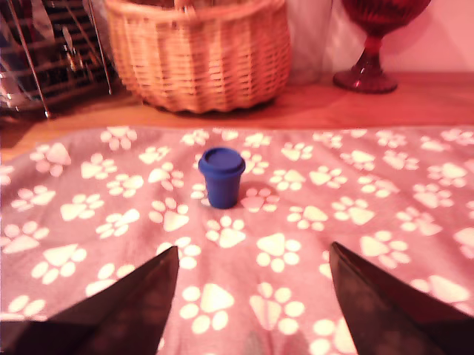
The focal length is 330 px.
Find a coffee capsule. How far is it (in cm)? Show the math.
Location: (221, 176)
Edge pixels: (211, 206), (226, 147)
Apparent size = sqrt((226 - 211)^2 + (206 - 147)^2) = 61 px
Actual size: about 4.9 cm
Distance from the camera = focal length * actual size / apparent size = 330 * 4.9 / 61 = 26.5 cm
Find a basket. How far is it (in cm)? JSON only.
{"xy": [198, 51], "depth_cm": 34.9}
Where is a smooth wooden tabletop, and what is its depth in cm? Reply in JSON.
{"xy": [414, 103], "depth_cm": 44.5}
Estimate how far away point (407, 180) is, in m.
0.303
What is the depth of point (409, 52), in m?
0.533
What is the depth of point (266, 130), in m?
0.374
